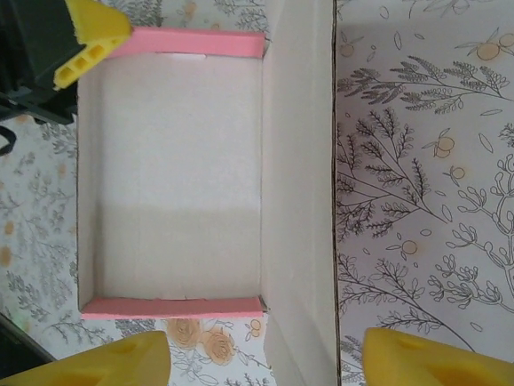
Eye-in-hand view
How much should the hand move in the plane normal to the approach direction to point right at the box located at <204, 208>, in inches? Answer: 1.7 inches to the left, then 1.5 inches down
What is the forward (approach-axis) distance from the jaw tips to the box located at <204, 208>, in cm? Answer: 17.5 centimetres
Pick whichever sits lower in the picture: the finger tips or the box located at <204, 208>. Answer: the finger tips
